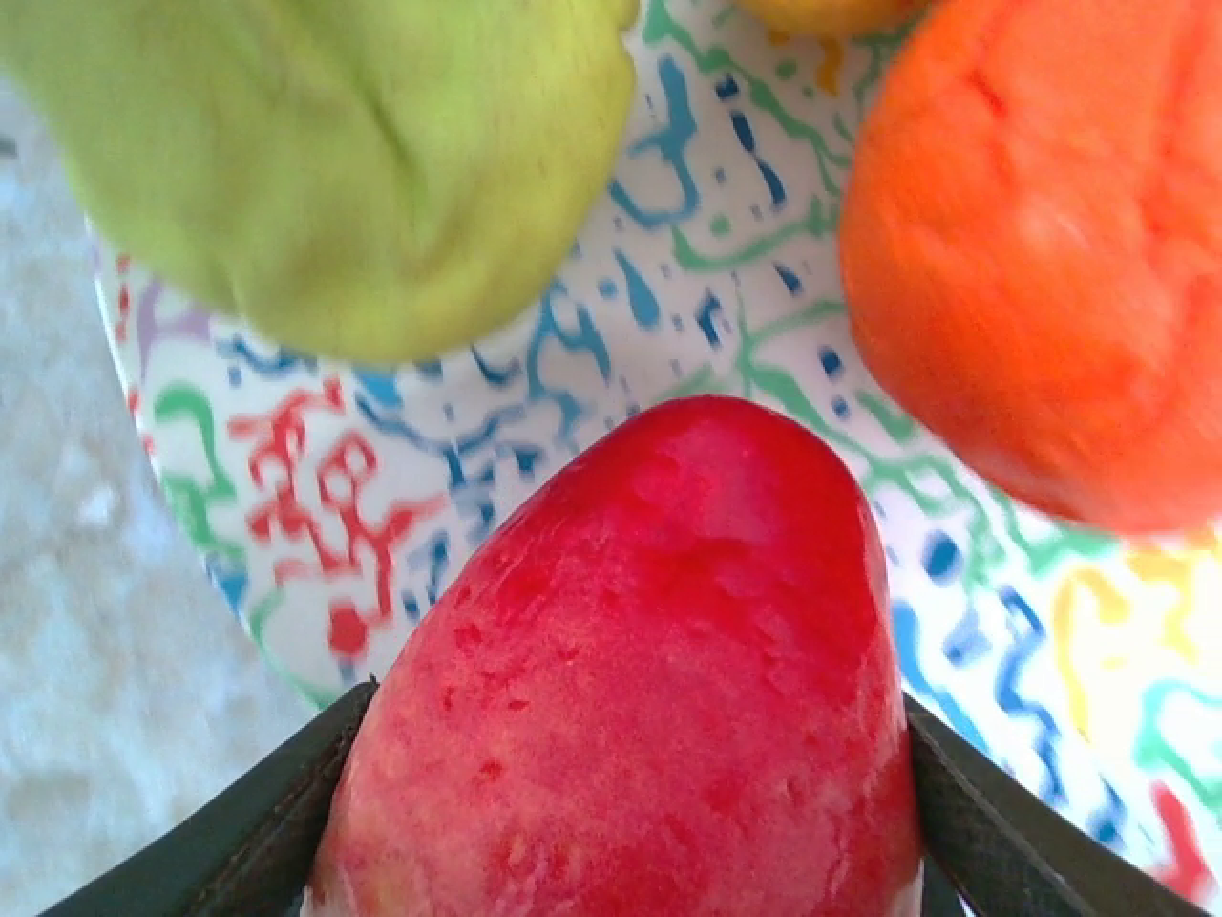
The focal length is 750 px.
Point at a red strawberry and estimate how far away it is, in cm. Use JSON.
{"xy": [650, 575], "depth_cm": 7.2}
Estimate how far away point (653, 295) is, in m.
0.108
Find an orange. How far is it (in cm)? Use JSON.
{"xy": [1051, 251], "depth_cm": 5.6}
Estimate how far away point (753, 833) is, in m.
0.060
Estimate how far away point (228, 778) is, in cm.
12.4
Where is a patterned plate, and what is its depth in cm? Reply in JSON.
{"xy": [575, 402], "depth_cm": 10.9}
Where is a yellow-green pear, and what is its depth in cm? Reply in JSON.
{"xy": [365, 155], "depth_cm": 6.4}
